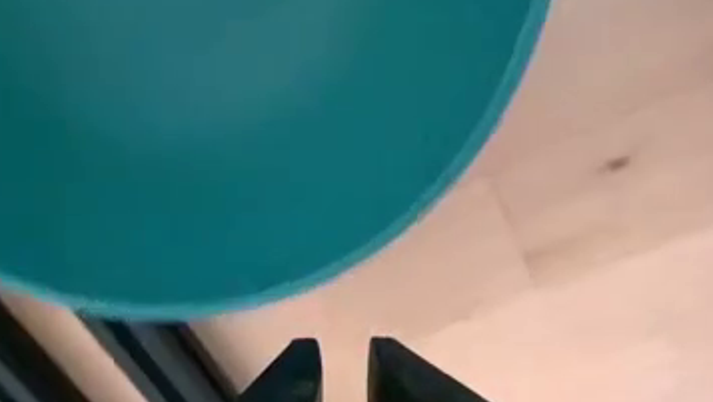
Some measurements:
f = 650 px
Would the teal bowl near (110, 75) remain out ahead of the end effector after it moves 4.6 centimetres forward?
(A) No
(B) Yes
B
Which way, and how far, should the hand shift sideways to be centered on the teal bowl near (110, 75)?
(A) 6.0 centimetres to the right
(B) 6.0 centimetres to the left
B
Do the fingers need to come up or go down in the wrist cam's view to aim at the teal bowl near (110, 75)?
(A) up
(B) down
A
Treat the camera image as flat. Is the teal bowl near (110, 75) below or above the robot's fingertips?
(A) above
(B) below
A
